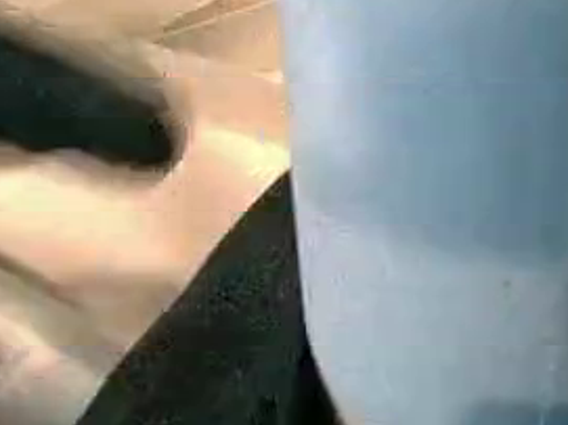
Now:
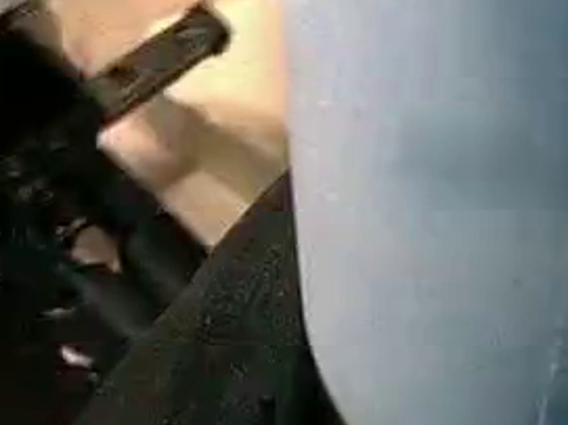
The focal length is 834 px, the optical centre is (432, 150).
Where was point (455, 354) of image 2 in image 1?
moved
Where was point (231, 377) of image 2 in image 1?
on the gripper
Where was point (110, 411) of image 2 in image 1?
on the gripper
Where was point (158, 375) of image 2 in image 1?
on the gripper
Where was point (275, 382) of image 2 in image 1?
on the gripper
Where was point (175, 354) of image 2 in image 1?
on the gripper
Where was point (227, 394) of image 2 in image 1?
on the gripper
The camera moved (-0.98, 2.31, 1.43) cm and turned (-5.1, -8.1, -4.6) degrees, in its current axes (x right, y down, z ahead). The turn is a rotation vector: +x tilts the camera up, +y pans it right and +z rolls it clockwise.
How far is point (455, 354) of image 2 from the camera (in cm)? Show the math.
Same point in image 1: it moved, so can't triangulate
Depth by eye ~ 6.1 cm
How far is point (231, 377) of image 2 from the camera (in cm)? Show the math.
Same point in image 1: it moves with the camera, so can't triangulate
Depth by eye ~ 6.8 cm
